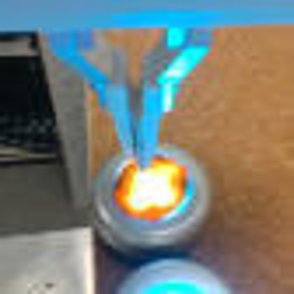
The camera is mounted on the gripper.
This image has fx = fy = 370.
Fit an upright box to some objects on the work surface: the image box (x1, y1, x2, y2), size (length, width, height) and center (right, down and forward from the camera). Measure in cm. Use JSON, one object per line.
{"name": "round silver metal container", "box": [94, 144, 210, 259], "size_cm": [6.3, 5.8, 4.2], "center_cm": [0.2, 3.6, 21.3]}

